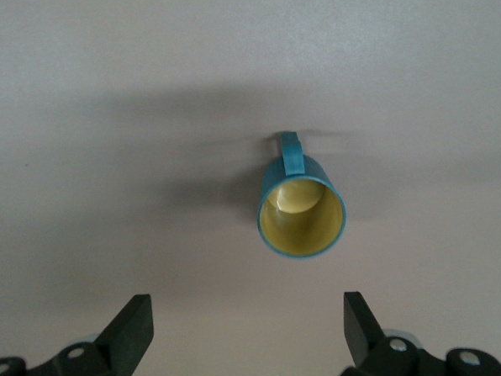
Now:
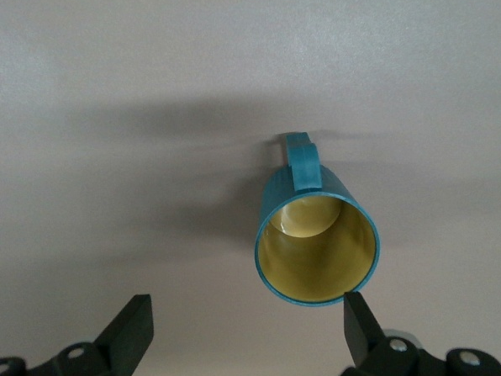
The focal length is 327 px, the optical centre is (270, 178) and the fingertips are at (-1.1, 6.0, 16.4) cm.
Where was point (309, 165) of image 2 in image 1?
[296, 157]
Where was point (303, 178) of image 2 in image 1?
[291, 166]
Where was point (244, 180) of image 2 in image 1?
[248, 167]
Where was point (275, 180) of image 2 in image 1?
[272, 167]
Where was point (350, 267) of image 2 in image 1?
[326, 232]
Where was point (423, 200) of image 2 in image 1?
[386, 183]
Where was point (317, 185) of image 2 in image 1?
[301, 171]
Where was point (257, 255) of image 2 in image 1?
[259, 220]
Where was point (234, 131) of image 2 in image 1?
[240, 130]
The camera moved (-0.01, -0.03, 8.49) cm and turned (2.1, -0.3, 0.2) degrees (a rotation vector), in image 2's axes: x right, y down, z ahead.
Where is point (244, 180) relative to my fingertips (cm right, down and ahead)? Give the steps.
In image 1: (248, 167)
Lens distortion: small
Without the rotation = (248, 167) rotated by (-2.1, 0.3, -0.2) degrees = (250, 179)
Parallax in x = 250 - 244 = 6 px, too small to triangulate
Depth ≈ 29.0 cm
Right of the camera = (x - centre x) · depth / focal length = (244 - 270) · 29.0 / 327 = -2.3 cm
Down from the camera = (y - centre y) · depth / focal length = (180 - 178) · 29.0 / 327 = 0.2 cm
Offset = (right, down, depth) - fingertips = (-2.3, 0.2, 29.0) - (-1.1, 6.0, 16.4) = (-1.2, -5.8, 12.6) cm
If I closed now, would that point be between the fingertips? no
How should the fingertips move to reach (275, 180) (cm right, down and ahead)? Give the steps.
In image 1: (272, 167)
Lens distortion: small
Without the rotation = (272, 167) rotated by (-2.1, 0.3, -0.2) degrees = (274, 179)
Parallax in x = 274 - 275 = -1 px, too small to triangulate
Depth ≈ 26.8 cm
Right of the camera = (x - centre x) · depth / focal length = (275 - 270) · 26.8 / 327 = 0.4 cm
Down from the camera = (y - centre y) · depth / focal length = (180 - 178) · 26.8 / 327 = 0.2 cm
Offset = (right, down, depth) - fingertips = (0.4, 0.2, 26.8) - (-1.1, 6.0, 16.4) = (1.5, -5.8, 10.4) cm
If I closed now, would that point be between the fingertips? no
